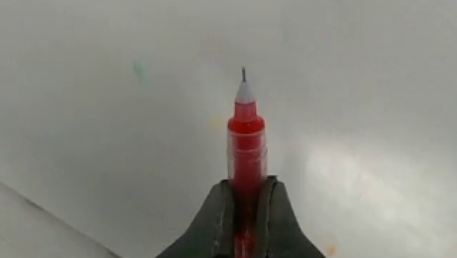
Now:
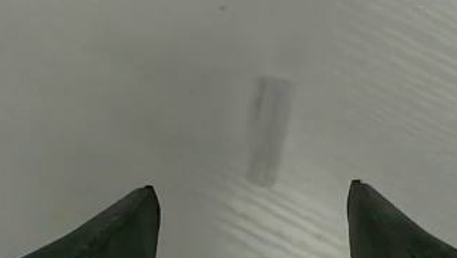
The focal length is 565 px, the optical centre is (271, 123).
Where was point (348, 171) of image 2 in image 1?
out of view
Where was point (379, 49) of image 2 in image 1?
out of view
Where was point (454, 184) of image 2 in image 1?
out of view
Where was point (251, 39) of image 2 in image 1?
out of view
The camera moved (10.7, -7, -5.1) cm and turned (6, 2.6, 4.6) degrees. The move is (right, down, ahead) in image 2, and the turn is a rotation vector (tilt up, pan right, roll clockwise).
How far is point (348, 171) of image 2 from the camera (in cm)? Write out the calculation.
Match in image 1: out of view, so can't triangulate
Depth by eye ≈ 21.8 cm
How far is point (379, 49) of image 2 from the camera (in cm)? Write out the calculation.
Match in image 1: out of view, so can't triangulate
Depth by eye ≈ 20.6 cm
